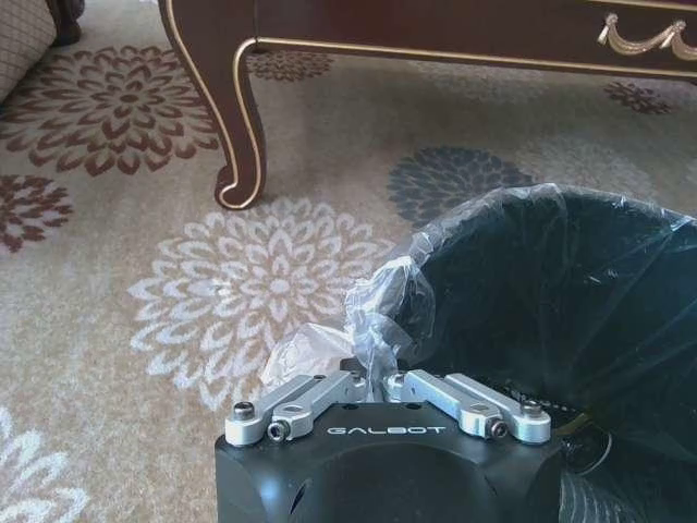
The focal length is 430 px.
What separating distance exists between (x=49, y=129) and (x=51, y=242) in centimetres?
35.0

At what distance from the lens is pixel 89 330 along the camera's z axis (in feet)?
2.019

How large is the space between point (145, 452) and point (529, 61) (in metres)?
0.762

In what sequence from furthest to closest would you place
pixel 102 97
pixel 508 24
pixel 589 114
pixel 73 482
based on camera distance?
pixel 589 114
pixel 102 97
pixel 508 24
pixel 73 482

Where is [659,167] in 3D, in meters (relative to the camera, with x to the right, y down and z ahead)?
(0.802, -0.260, 1.104)

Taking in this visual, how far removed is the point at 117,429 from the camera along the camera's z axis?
53.1 cm

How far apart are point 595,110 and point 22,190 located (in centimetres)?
146.2

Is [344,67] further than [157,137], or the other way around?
[344,67]

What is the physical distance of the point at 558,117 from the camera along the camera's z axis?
4.012ft

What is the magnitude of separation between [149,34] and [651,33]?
1.258 meters

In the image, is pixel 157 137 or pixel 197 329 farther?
pixel 157 137

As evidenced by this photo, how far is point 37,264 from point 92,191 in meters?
0.185

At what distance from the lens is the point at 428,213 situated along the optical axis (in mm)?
877

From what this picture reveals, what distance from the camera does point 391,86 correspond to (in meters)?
1.220

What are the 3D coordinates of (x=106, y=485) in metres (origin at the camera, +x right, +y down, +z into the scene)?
(-0.281, 0.251, 0.490)

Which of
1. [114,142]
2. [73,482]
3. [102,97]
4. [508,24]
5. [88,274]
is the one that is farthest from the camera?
[102,97]

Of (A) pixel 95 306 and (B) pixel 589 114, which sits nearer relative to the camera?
(A) pixel 95 306

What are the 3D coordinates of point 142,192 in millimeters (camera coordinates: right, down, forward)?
(-397, -144, 817)

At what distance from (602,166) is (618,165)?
1.80 inches

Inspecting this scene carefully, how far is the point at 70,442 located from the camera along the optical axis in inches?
20.26

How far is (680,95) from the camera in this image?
1424 mm

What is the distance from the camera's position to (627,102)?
1.338 metres

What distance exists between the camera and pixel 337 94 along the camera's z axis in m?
1.154
